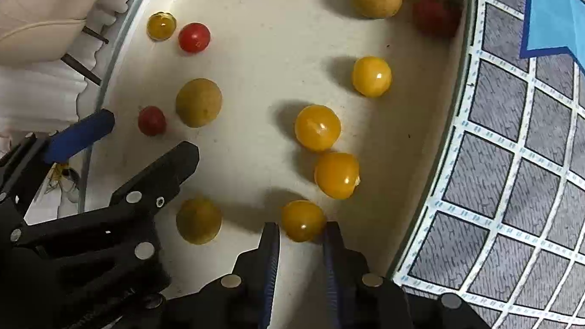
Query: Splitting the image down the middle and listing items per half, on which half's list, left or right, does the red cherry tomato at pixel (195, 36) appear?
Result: Left.
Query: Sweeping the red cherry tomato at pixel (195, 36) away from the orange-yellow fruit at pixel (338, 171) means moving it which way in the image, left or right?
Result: Left.
